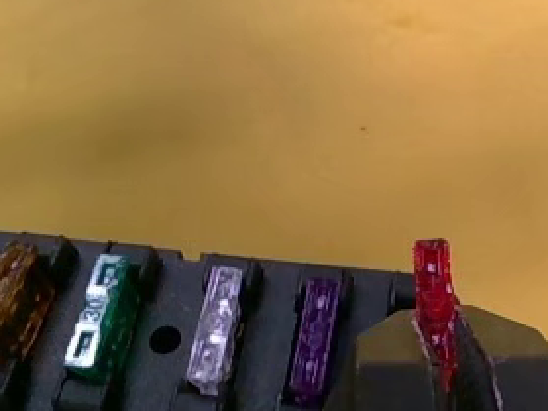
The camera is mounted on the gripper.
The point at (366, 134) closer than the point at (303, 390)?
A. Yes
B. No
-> B
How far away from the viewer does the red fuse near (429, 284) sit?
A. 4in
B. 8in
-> A
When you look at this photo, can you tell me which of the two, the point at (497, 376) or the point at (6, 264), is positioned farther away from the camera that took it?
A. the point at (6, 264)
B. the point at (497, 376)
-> A
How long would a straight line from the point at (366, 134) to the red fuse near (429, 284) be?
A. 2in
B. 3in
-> B
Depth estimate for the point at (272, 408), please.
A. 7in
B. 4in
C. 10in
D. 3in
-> B
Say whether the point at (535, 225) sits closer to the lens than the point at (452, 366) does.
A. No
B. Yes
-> A
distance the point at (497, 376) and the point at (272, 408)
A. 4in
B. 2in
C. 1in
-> B
